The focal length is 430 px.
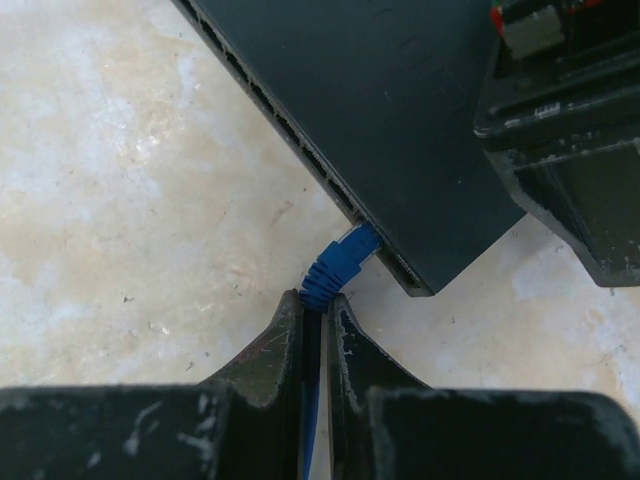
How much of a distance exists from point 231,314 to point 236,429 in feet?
0.376

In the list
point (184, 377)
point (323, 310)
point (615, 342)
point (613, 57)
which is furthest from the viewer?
point (615, 342)

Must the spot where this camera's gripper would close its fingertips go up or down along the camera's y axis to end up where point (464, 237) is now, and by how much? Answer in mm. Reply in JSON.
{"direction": "up", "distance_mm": 22}

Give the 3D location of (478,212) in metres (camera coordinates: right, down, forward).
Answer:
(0.050, -0.009, 0.134)

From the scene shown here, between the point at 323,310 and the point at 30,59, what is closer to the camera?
the point at 323,310

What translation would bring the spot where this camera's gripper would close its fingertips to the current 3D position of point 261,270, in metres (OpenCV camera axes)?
(-0.021, -0.011, 0.005)

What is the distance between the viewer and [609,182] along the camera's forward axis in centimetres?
9.1

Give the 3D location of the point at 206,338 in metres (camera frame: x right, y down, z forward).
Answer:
(-0.039, 0.034, 0.148)

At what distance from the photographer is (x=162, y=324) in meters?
0.147

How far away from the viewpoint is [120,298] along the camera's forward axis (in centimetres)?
14.7

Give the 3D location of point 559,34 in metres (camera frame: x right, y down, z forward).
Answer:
(0.042, -0.036, 0.073)

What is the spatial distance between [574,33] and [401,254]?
0.072 metres

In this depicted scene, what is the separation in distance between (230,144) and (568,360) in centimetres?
15.2

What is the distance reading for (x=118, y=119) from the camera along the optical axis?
158 mm

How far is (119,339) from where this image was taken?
145mm

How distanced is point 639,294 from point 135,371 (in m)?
0.194

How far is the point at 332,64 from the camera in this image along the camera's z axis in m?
0.133

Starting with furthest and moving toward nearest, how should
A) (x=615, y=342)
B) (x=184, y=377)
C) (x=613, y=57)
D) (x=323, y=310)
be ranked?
(x=615, y=342)
(x=184, y=377)
(x=323, y=310)
(x=613, y=57)

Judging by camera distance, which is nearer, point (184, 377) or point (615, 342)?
point (184, 377)

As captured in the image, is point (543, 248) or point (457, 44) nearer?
point (457, 44)

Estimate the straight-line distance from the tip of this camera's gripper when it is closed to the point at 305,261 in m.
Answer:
0.017

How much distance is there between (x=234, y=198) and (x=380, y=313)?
0.067m

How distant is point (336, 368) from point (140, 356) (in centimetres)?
8.9

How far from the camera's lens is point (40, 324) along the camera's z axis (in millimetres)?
143

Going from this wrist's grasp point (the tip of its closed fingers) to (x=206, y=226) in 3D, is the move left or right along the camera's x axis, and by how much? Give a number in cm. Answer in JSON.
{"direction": "left", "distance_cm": 4.1}

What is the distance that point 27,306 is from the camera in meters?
0.143

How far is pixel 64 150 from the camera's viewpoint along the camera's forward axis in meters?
0.154
